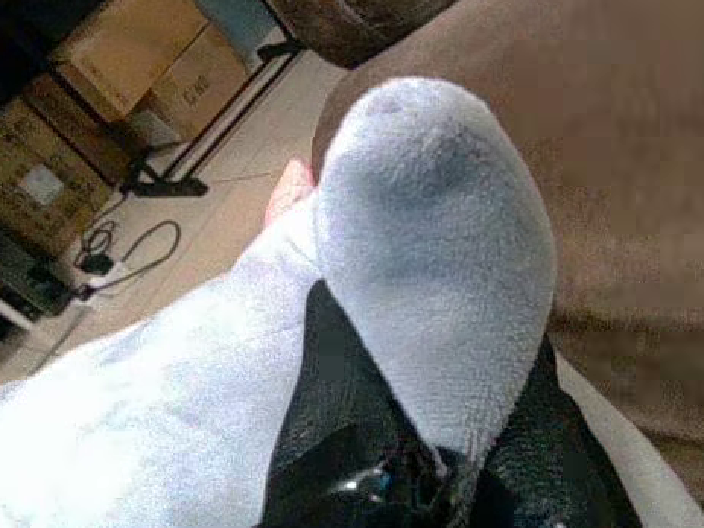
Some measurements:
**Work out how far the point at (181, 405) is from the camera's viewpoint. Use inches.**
approximately 4.3 in

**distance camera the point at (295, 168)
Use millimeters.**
approximately 645 mm

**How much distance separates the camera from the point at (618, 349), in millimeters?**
approximately 309 mm

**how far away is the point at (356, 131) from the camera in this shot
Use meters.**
approximately 0.061 m

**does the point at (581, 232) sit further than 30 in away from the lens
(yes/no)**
no

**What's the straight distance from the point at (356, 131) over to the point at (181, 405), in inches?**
approximately 2.7 in

